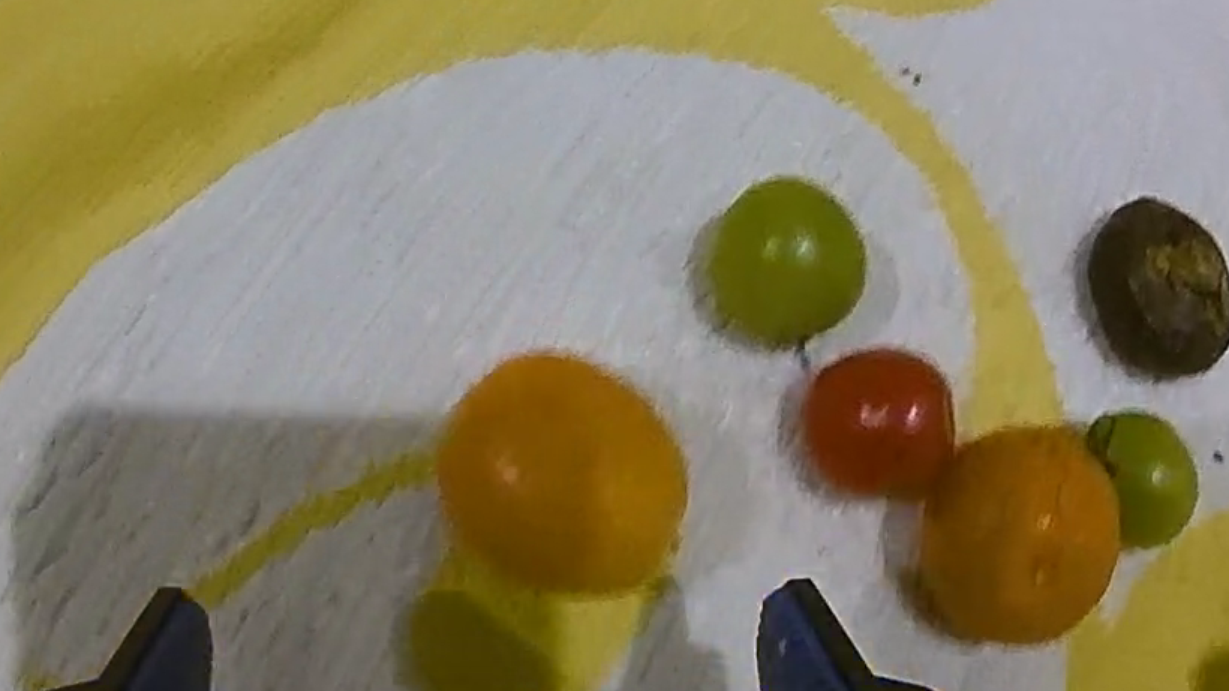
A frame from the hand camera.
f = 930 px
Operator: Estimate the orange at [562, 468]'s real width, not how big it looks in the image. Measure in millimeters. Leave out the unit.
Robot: 41
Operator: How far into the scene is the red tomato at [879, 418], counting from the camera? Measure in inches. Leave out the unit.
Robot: 5.8
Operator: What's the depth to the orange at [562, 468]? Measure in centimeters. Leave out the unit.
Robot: 13.6
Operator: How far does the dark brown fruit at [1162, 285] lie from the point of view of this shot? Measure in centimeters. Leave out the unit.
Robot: 15.6
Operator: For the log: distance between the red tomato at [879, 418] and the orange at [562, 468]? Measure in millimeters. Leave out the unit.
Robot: 56
